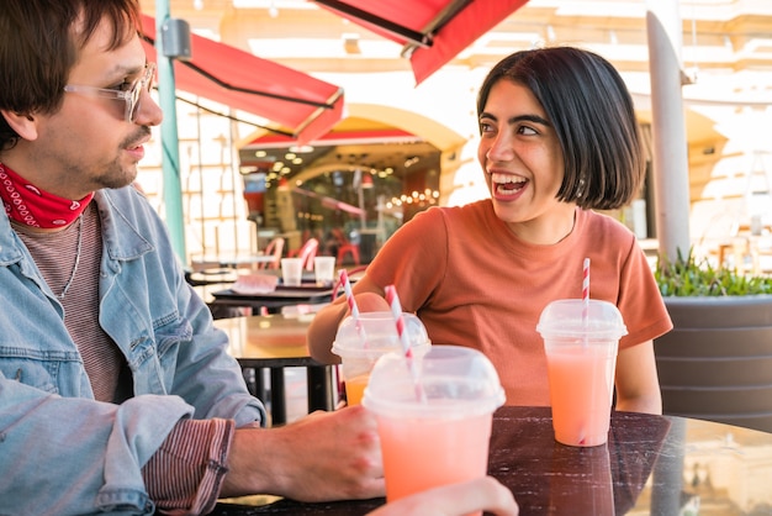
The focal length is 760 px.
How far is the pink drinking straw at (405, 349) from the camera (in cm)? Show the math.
Edge pixels: (389, 285), (424, 402)
Physical span: about 13.2 cm
Apparent span = sqrt((424 - 389)^2 + (402 - 285)^2) = 122 px
Depth = focal length * physical span / apparent span = 760 * 13.2 / 122 = 82.2 cm
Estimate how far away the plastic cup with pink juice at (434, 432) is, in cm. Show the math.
Edge pixels: (428, 347), (463, 481)
Physical span: about 14.1 cm
Apparent span = sqrt((463 - 428)^2 + (481 - 347)^2) = 138 px
Depth = focal length * physical span / apparent span = 760 * 14.1 / 138 = 77.7 cm
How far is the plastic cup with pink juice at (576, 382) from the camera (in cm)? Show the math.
Edge pixels: (582, 299), (582, 446)
Physical span: about 23.2 cm
Apparent span = 446 - 299 = 147 px
Depth = focal length * physical span / apparent span = 760 * 23.2 / 147 = 119.9 cm
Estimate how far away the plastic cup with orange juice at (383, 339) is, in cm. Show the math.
Edge pixels: (346, 393), (425, 327)
Physical span: about 15.4 cm
Apparent span = sqrt((425 - 346)^2 + (393 - 327)^2) = 103 px
Depth = focal length * physical span / apparent span = 760 * 15.4 / 103 = 113.6 cm
